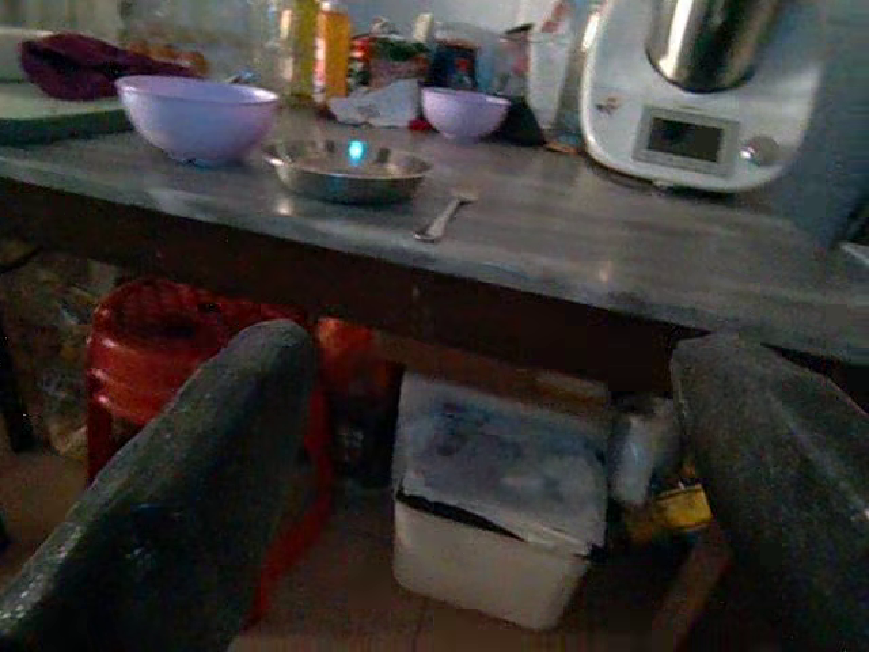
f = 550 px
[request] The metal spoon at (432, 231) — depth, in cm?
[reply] 44.0 cm
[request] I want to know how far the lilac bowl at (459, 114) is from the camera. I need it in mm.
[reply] 830 mm
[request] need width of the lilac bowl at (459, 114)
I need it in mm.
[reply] 71 mm
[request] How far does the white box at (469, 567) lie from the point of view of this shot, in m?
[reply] 0.892 m
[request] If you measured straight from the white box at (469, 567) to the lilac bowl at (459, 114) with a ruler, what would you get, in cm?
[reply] 71.2 cm
